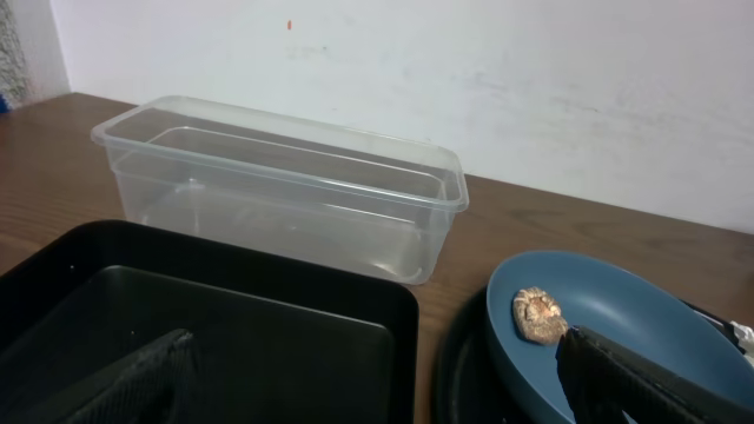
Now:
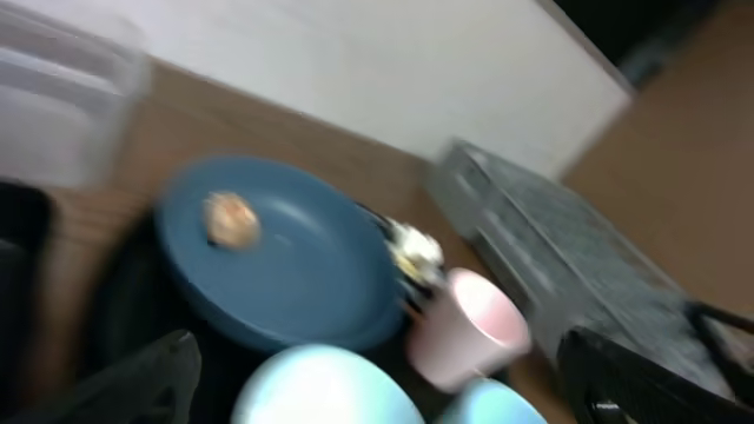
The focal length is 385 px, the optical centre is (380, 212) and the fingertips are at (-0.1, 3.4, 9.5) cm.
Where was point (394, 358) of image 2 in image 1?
out of view
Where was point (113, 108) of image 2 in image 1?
[435, 221]
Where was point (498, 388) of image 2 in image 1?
out of view
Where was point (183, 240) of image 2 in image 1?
[501, 334]
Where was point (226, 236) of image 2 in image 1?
[537, 333]
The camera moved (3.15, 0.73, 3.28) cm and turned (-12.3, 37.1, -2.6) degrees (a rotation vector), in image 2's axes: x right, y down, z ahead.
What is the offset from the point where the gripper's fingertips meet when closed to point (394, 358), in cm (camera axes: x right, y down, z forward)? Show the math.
In image 1: out of view, so can't triangulate
Estimated depth ~ 33.4 cm
Right of the camera = (x - centre x) * depth / focal length = (394 - 380) * 33.4 / 385 = 1.2 cm
Down from the camera = (y - centre y) * depth / focal length = (358 - 212) * 33.4 / 385 = 12.7 cm
Offset = (right, down, depth) - fingertips = (1.2, 12.7, 33.4) - (-0.1, 3.4, 9.5) = (1.3, 9.3, 23.9) cm
Would the fingertips close on that exact spot? no
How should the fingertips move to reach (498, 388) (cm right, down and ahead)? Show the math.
In image 1: out of view, so can't triangulate
Estimated depth ~ 24.1 cm
Right of the camera = (x - centre x) * depth / focal length = (498 - 380) * 24.1 / 385 = 7.4 cm
Down from the camera = (y - centre y) * depth / focal length = (388 - 212) * 24.1 / 385 = 11.0 cm
Offset = (right, down, depth) - fingertips = (7.4, 11.0, 24.1) - (-0.1, 3.4, 9.5) = (7.5, 7.6, 14.6) cm
Would the fingertips close on that exact spot? no
